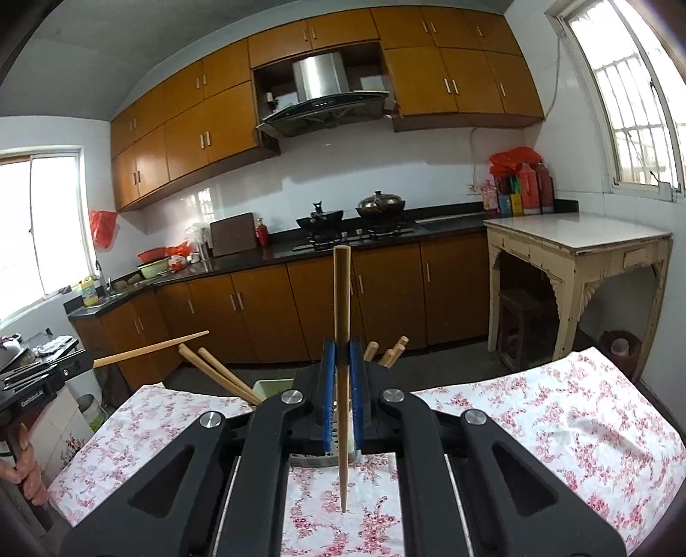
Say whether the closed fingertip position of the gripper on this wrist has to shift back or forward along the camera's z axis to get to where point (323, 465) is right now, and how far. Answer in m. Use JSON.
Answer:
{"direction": "forward", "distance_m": 0.208}

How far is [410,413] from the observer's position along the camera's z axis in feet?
0.206

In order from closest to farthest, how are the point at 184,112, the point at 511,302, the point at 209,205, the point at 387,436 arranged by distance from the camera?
the point at 387,436 → the point at 511,302 → the point at 184,112 → the point at 209,205

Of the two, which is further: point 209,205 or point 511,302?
point 209,205

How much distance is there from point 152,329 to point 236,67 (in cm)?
201.6

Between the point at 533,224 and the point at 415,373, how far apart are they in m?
1.026

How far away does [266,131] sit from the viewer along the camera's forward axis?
61.05 inches

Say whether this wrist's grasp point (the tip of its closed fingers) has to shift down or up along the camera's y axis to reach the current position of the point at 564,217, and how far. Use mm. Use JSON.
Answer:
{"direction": "up", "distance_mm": 375}

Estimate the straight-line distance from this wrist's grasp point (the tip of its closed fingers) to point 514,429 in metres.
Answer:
0.397

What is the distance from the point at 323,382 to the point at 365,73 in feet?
7.352

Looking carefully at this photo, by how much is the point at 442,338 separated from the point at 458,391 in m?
1.189

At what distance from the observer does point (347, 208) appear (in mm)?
1927

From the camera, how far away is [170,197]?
2.046 m

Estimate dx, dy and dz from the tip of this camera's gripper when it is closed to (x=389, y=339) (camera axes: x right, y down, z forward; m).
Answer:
(0.282, 0.336, 1.452)

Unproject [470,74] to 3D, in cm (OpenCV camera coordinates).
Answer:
(85.2, -136.0, 121.0)

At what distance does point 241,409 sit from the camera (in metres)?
0.492

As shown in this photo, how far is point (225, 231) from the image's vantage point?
2009mm

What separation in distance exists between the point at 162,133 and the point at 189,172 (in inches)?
19.56

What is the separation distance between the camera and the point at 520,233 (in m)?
0.889

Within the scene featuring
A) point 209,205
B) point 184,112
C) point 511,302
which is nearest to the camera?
point 511,302

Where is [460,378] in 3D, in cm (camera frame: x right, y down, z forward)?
(64.3, 54.7, 127.9)

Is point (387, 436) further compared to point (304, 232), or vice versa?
point (304, 232)

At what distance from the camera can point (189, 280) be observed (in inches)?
62.85

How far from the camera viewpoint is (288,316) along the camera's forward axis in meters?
1.594

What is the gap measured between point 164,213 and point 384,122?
214.7cm

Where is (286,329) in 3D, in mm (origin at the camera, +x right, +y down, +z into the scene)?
(-355, 320, 1623)

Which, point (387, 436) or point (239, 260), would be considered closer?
point (387, 436)
